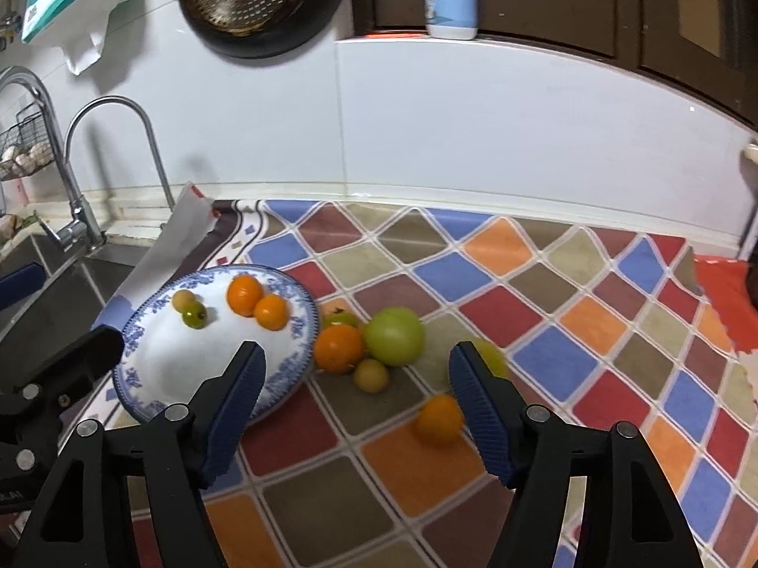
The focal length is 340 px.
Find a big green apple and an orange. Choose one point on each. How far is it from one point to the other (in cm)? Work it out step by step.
Big green apple: at (394, 335), depth ≈ 25.4 cm
Orange: at (337, 349), depth ≈ 25.5 cm
Offset across the image ≈ 4.6 cm
Depth offset = 25.5 − 25.4 = 0.1 cm
Total distance = √(offset across the image² + depth offset²) = √(4.6² + 0.1²) = 4.6 cm
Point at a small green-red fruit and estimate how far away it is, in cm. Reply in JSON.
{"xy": [340, 317], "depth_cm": 29.3}
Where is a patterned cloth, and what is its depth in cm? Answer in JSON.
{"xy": [542, 295], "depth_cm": 33.1}
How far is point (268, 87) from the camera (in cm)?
38.0
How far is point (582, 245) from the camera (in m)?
0.358
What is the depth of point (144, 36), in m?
0.350
